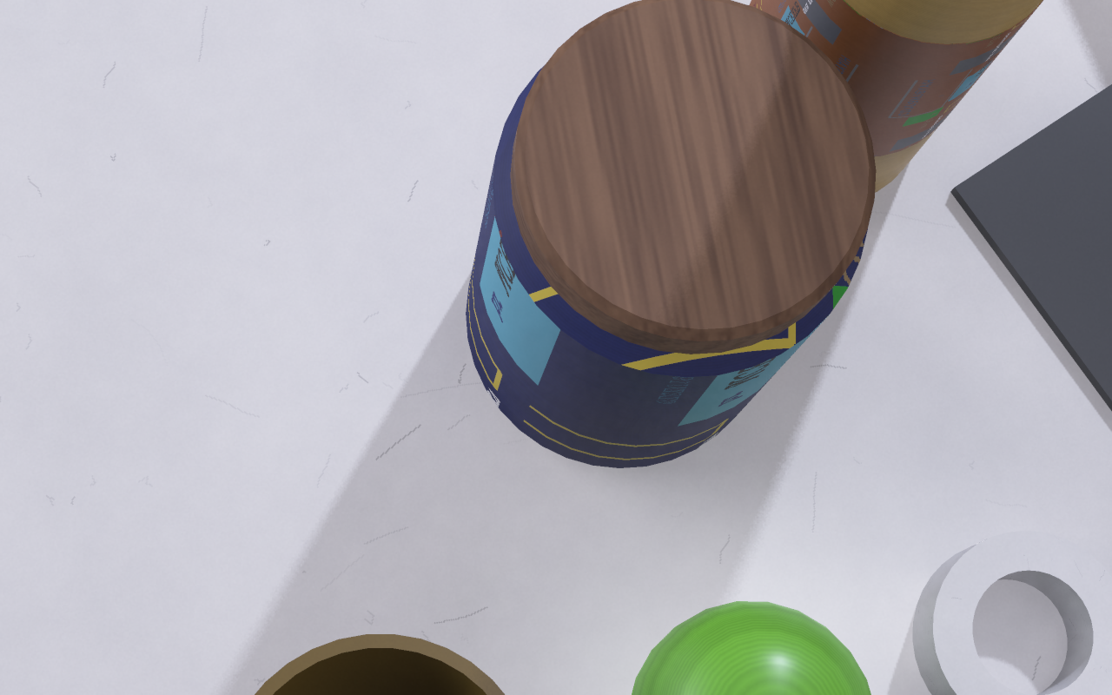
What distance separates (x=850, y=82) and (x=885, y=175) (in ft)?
0.24

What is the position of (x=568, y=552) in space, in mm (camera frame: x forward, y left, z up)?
(511, -3, -54)

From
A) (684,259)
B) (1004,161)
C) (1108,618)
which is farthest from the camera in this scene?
(1004,161)

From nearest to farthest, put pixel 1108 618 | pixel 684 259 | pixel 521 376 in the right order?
1. pixel 684 259
2. pixel 521 376
3. pixel 1108 618

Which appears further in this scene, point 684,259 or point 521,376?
point 521,376

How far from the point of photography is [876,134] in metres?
0.49

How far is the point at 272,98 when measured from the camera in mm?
533

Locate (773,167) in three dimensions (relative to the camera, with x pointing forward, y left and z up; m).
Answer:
(0.400, -0.045, 0.037)

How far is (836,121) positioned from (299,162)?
180 millimetres

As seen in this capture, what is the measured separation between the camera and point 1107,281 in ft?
1.77

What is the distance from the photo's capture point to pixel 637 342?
0.40m

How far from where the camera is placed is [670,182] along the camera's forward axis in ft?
1.30

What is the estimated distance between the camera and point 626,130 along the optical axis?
1.308 ft

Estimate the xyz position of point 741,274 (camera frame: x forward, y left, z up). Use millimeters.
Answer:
(394, -38, 15)

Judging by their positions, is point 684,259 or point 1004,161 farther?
point 1004,161

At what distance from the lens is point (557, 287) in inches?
15.74

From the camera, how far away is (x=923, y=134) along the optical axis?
19.60 inches

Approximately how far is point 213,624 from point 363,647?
0.10 m

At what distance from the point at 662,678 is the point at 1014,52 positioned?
0.22 metres

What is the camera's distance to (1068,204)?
1.785ft

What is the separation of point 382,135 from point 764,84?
0.519 feet

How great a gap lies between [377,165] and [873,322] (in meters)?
0.14

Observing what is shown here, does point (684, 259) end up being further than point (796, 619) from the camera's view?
No
